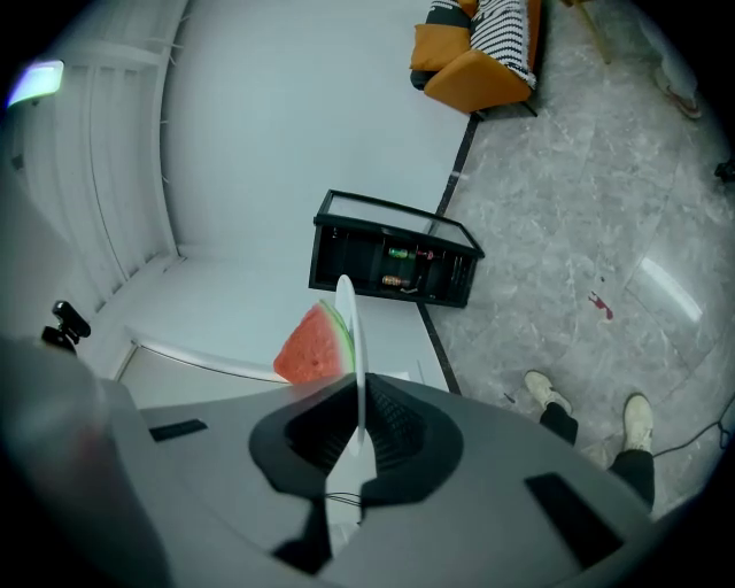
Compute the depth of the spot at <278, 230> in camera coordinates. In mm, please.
Approximately 1442 mm
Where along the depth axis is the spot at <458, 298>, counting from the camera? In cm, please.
Approximately 110.5 cm
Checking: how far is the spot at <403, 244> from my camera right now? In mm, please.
Approximately 1100 mm
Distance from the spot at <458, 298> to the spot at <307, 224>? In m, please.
Approximately 1.373 m
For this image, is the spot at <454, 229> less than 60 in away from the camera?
Yes
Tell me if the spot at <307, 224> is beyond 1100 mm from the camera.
Yes
